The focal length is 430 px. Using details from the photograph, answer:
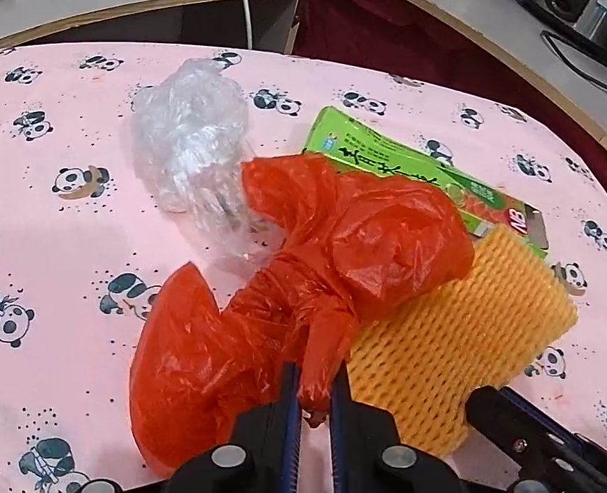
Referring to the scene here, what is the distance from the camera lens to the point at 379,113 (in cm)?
32.1

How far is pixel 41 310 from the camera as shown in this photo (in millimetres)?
172

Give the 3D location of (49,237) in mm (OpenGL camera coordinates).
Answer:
(-133, 6, -197)

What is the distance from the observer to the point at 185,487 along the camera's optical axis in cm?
6.8

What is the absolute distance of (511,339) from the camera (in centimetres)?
17.9

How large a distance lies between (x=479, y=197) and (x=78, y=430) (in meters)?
0.25

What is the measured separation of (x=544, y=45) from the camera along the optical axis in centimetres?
51.6

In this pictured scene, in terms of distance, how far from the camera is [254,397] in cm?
12.8

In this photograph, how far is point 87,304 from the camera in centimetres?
17.9

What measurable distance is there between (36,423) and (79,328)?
0.158 feet

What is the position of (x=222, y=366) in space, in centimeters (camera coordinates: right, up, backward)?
(-2.5, -3.8, -12.9)

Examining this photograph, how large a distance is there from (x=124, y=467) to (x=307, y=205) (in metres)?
0.12

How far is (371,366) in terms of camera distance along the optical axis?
0.579ft

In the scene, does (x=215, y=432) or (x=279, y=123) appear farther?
(x=279, y=123)

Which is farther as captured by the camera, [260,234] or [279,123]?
[279,123]

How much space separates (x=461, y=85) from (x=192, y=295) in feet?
1.71

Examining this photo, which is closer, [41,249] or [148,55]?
[41,249]
